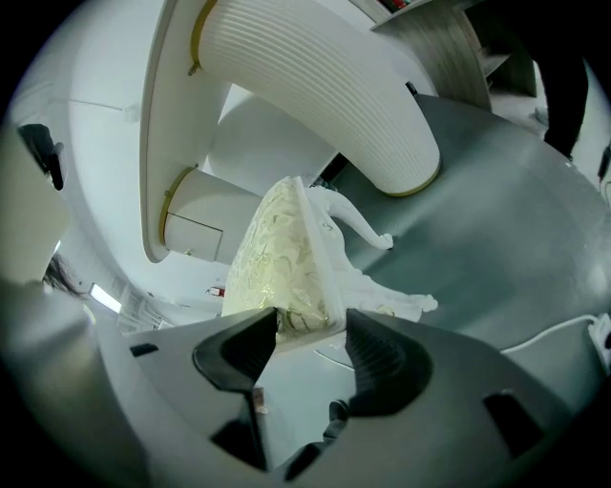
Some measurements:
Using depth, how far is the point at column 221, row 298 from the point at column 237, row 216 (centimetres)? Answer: Around 246.0 centimetres.
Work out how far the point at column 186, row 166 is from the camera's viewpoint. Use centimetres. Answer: It's about 46.2 centimetres away.
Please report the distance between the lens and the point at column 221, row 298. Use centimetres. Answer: It's about 230.9 centimetres away.
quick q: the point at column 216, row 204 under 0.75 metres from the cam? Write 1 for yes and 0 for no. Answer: 1
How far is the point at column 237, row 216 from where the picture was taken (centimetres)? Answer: 57.1 centimetres from the camera.
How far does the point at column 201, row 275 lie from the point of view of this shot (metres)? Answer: 1.689 metres, roughly.
